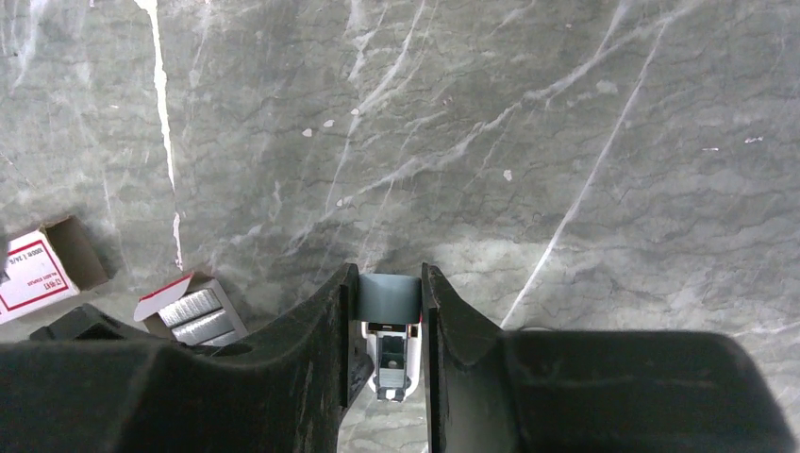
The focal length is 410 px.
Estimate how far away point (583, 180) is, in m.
0.184
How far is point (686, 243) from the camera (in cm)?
18.7
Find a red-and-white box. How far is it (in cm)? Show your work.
Location: (54, 269)
Opposite edges: (28, 233), (54, 302)
Apparent size = sqrt((54 - 28)^2 + (302 - 233)^2) = 74 px
Actual size ≈ 3.6 cm
Depth = focal length * actual size / apparent size = 410 * 3.6 / 74 = 19.9 cm
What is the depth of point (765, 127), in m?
0.172
